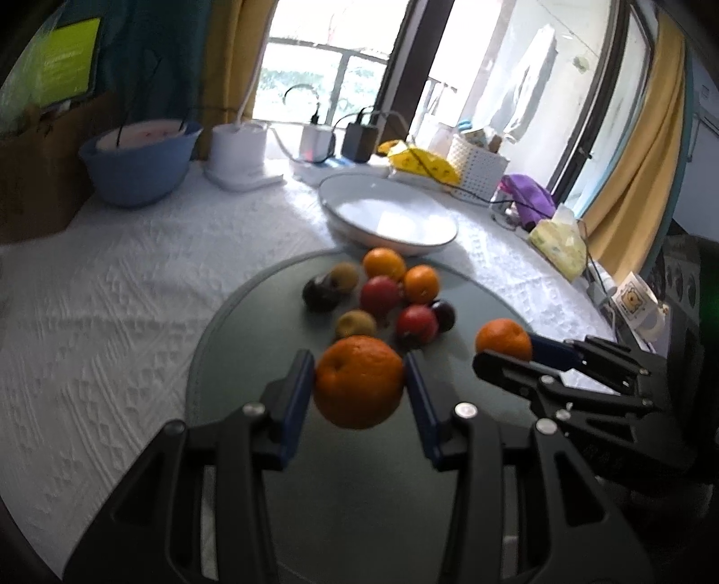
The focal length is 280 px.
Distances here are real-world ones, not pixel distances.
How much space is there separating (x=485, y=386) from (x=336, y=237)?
206mm

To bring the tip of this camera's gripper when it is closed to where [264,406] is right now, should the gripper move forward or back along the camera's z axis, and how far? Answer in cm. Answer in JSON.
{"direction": "back", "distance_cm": 5.4}

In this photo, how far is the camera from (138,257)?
7.43 inches

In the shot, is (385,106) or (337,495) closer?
(337,495)

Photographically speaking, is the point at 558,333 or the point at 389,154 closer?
the point at 558,333

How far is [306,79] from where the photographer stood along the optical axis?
1.446m

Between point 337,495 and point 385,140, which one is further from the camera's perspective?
point 385,140

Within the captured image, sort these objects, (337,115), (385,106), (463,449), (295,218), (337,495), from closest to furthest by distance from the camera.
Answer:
1. (463,449)
2. (337,495)
3. (295,218)
4. (385,106)
5. (337,115)

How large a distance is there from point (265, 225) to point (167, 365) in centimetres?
18.0

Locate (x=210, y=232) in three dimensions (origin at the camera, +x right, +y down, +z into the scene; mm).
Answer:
(-145, -57, 241)

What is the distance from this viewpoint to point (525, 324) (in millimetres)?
259

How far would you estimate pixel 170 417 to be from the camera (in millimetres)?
117

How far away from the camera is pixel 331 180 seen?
0.337 m

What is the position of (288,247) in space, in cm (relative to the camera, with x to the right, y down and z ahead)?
(-6.6, -4.1, 25.8)

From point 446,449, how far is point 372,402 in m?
0.043

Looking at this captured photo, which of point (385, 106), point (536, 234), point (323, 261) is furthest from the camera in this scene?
point (385, 106)

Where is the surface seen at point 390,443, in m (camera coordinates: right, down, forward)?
(0.020, 0.090, 0.143)

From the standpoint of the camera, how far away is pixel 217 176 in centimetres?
31.2

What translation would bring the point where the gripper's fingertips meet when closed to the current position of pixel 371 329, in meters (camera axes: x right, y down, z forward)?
(0.010, -0.009, 0.050)

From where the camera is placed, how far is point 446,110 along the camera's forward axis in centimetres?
184.2

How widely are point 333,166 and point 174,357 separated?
342 mm

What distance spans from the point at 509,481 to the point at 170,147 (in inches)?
15.98

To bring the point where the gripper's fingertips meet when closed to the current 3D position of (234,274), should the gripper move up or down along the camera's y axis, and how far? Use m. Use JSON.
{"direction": "up", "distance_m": 0.048}

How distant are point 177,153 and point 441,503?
0.377 metres

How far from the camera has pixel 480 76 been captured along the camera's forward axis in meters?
1.540

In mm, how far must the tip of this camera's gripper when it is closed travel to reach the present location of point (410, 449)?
69

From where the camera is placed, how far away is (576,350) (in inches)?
5.30
